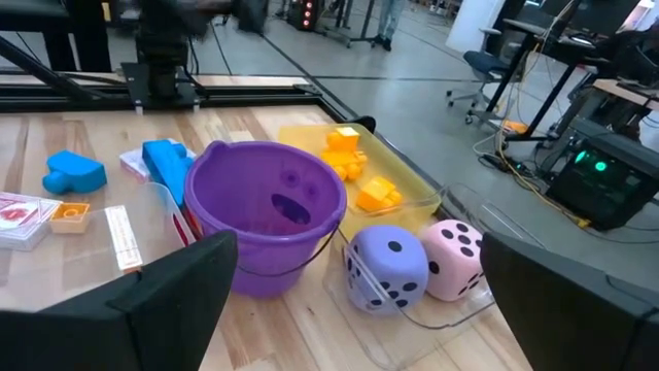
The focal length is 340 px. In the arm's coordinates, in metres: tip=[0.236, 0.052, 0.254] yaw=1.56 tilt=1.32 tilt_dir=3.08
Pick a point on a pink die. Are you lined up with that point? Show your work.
Pink die: pixel (451, 238)
Going straight down, the gripper lands: below the image
Gap right in the image ≈ 0.187 m
Gap up in the image ≈ 0.235 m
Image right, in the arm's axes = (cos(yaw), sin(yaw)) = (cos(1.56), sin(1.56)) = (0.011, 1.000)
Image up, in the arm's axes = (-sin(yaw), cos(yaw)) = (-1.000, 0.011)
Move = gap right × image right + gap up × image up = 0.187 × (0.011, 1.000) + 0.235 × (-1.000, 0.011) = (-0.233, 0.190) m
New position = tip + move = (0.236, 0.052) + (-0.233, 0.190) = (0.003, 0.242) m
Distance to move = √((-0.233)² + 0.190²) = 0.301 m
Lined up (within 0.02 m)? 0.301 ≥ 0.02, so no
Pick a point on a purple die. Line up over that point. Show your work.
Purple die: pixel (387, 247)
Going straight down, the gripper lands: below the image
Gap right in the image ≈ 0.096 m
Gap up in the image ≈ 0.198 m
Image right, in the arm's axes = (cos(yaw), sin(yaw)) = (cos(1.56), sin(1.56)) = (0.011, 1.000)
Image up, in the arm's axes = (-sin(yaw), cos(yaw)) = (-1.000, 0.011)
Move = gap right × image right + gap up × image up = 0.096 × (0.011, 1.000) + 0.198 × (-1.000, 0.011) = (-0.197, 0.098) m
New position = tip + move = (0.236, 0.052) + (-0.197, 0.098) = (0.039, 0.150) m
Distance to move = √((-0.197)² + 0.098²) = 0.220 m
Already lined up (within 0.02 m)? 0.220 ≥ 0.02, so no
